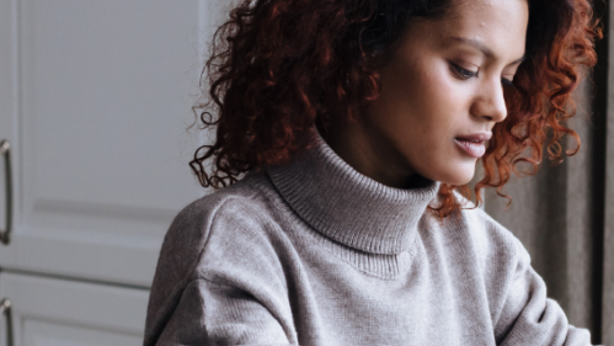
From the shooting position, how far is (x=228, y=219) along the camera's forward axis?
119cm

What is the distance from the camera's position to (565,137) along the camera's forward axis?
7.04 ft

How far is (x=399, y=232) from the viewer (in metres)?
1.28

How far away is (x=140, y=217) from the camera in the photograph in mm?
2120

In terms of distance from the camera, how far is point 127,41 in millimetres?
2143

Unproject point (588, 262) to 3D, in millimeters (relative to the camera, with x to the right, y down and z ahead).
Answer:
(453, 144, 2166)

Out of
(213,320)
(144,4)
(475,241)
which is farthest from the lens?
(144,4)

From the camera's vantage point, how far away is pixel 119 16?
2154 mm

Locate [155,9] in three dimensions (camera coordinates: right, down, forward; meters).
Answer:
(-0.23, -0.25, 2.10)

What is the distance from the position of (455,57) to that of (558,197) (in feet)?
3.45

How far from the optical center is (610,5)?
2067 mm

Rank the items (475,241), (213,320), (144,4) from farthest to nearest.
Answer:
(144,4) > (475,241) > (213,320)

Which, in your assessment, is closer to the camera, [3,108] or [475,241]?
[475,241]

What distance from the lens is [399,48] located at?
1265 mm

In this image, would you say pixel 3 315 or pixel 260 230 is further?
pixel 3 315

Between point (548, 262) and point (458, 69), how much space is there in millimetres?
1065

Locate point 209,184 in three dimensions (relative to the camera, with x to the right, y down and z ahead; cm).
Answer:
(-10, 1, 140)

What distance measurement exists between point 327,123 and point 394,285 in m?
0.17

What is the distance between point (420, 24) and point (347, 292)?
0.26 metres

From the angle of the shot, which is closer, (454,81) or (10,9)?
(454,81)

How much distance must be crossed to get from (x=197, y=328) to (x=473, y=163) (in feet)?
1.09

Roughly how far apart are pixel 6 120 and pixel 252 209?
4.02 ft

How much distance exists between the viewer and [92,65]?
7.21 feet
